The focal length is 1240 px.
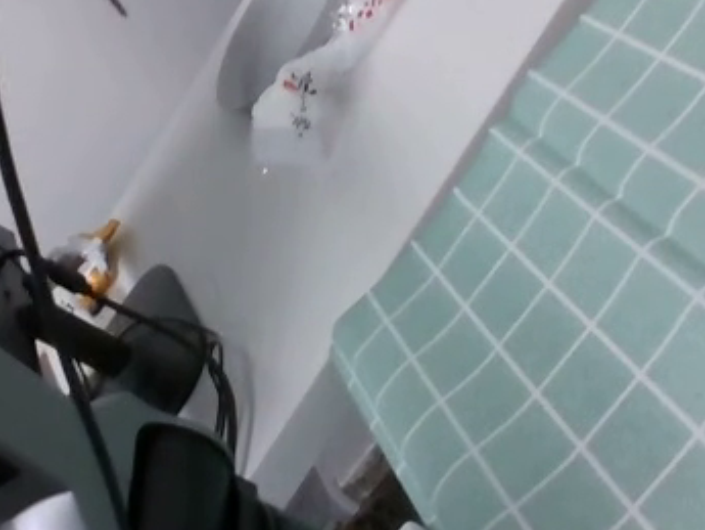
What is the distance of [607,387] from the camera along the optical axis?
528mm

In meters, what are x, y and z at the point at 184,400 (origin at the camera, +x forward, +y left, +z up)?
(0.873, 0.119, -0.096)

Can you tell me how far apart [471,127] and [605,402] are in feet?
0.82

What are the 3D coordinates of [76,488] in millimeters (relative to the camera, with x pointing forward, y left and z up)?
(438, 99, -80)

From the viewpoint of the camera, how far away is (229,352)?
34.12 inches

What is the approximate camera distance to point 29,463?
42.8 centimetres

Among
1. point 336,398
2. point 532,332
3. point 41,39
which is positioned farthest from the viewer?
point 41,39

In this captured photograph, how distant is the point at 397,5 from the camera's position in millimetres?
901

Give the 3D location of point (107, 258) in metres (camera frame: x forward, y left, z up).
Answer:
(1.152, 0.229, 0.006)

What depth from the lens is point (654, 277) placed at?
0.54 metres

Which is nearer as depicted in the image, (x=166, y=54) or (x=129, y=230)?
(x=129, y=230)

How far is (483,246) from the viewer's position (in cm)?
66.2

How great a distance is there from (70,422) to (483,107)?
360 millimetres

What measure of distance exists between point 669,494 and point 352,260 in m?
0.34

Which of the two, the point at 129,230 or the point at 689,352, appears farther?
the point at 129,230

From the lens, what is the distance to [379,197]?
784 mm

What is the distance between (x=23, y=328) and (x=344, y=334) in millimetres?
310

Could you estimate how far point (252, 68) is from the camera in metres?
1.09

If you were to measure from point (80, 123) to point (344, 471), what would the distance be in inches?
30.93

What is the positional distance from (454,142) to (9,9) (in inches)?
29.52

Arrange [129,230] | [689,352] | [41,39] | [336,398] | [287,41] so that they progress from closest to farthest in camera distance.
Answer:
[689,352], [336,398], [287,41], [129,230], [41,39]

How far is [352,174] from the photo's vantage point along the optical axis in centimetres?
83.3

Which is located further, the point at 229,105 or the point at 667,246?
the point at 229,105
